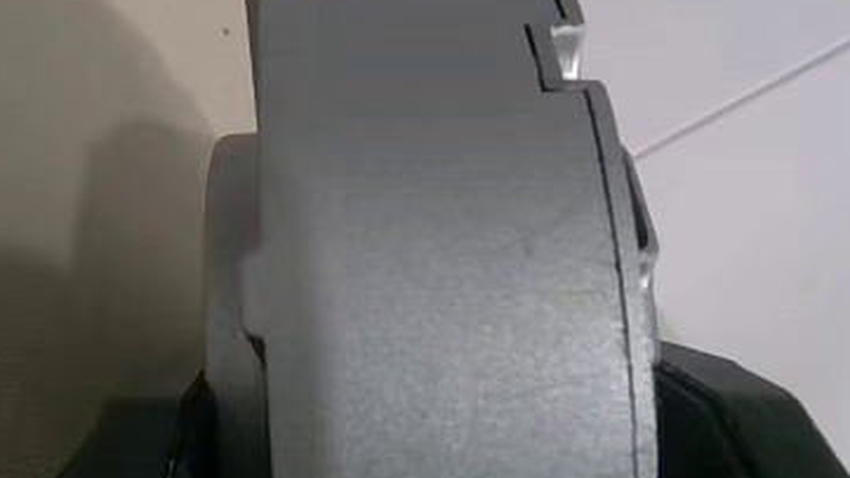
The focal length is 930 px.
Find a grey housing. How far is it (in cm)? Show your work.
Location: (432, 243)
Edge pixels: (215, 392), (651, 385)
Apparent size = sqrt((651 - 215)^2 + (392 - 385)^2) = 436 px
Actual size ≈ 3.6 cm
Distance = focal length * actual size / apparent size = 930 * 3.6 / 436 = 7.7 cm
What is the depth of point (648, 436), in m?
0.070
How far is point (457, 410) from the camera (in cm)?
6.9
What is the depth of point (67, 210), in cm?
14.0
